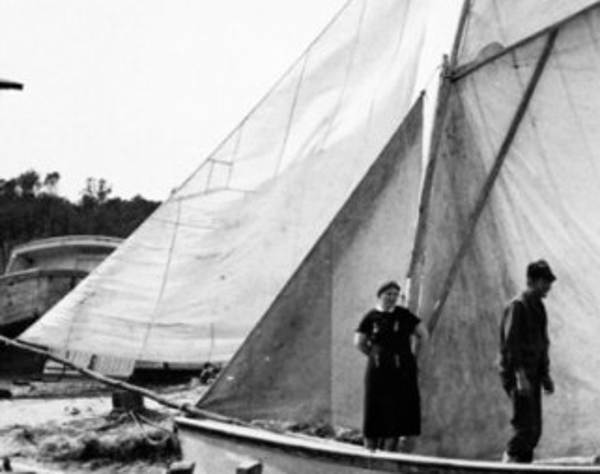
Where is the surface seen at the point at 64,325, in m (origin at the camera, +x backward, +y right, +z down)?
(-16.37, -2.46, 0.93)

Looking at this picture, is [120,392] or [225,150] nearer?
[225,150]

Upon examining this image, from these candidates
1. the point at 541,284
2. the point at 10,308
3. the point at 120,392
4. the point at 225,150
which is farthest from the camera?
the point at 10,308

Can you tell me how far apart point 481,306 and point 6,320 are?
1316 cm

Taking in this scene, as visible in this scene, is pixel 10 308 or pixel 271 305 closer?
pixel 271 305

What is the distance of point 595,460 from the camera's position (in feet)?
48.8

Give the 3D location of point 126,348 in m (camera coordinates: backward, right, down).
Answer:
(-16.30, -1.81, 1.16)

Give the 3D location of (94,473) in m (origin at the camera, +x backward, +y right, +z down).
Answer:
(-18.19, -2.38, 2.74)

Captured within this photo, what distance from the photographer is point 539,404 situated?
14.7m

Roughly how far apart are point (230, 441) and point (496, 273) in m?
3.23

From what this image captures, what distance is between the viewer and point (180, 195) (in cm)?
1681

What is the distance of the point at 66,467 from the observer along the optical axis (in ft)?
60.1

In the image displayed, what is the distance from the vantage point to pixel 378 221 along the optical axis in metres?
16.2

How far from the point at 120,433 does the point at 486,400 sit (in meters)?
5.50

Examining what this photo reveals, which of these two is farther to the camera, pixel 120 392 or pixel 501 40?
pixel 120 392

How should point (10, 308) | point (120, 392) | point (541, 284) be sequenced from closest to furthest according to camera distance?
1. point (541, 284)
2. point (120, 392)
3. point (10, 308)

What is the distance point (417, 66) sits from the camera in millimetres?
16847

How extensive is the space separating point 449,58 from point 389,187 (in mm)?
1510

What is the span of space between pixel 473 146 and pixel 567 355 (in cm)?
239

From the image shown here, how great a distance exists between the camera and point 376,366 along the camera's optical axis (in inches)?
582

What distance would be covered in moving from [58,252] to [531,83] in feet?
60.0

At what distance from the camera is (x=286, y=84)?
56.4 ft

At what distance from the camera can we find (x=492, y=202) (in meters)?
16.2
